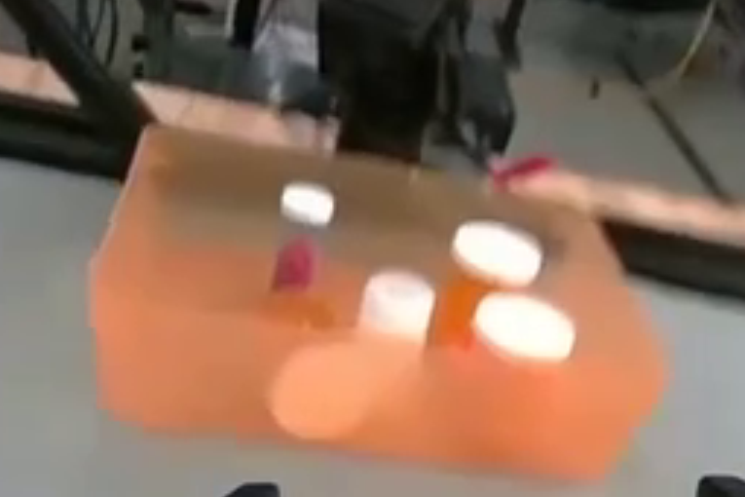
[INFO] estimated width of the orange bin (cm): 24.4
[INFO] straight-line distance the orange bin near <243, 361> to the white round cap near <401, 296> (cm): 7.8
[INFO] camera-to-orange bin distance (cm): 38.6
